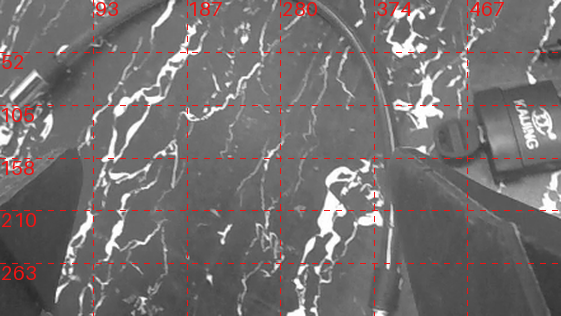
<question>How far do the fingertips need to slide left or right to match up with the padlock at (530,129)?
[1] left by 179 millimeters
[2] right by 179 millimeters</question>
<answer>2</answer>
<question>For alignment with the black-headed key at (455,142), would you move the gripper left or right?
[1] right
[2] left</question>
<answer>1</answer>
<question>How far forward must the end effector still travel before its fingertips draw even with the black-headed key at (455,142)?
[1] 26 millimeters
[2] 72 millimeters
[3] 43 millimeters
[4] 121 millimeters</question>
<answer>4</answer>
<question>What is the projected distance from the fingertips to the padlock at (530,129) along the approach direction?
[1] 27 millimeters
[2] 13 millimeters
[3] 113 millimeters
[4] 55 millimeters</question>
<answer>3</answer>
